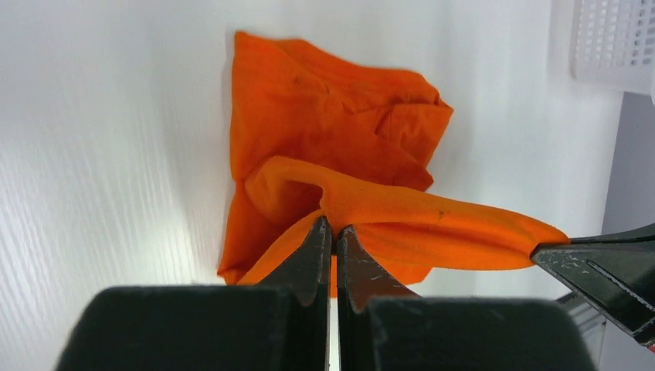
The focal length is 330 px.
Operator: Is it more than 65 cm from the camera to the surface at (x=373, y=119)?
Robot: No.
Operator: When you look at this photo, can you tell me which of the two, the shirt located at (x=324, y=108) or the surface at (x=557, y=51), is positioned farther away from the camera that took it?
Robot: The surface at (x=557, y=51).
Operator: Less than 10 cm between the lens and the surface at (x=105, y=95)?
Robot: No.
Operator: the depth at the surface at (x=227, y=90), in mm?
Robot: 264 mm.
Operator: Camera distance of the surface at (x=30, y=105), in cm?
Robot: 21.3 cm.
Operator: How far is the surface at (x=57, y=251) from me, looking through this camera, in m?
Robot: 0.236 m.
